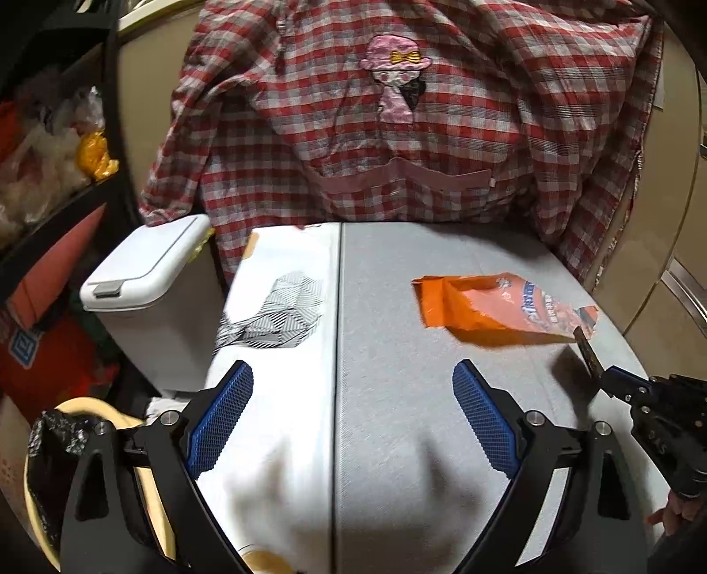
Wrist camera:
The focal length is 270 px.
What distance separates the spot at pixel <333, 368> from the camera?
22.8 centimetres
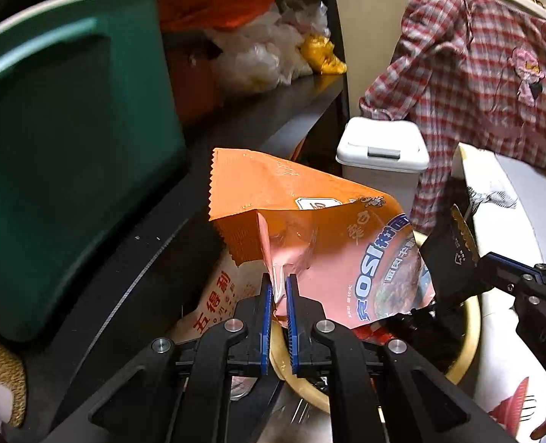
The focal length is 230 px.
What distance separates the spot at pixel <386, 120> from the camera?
50.7 centimetres
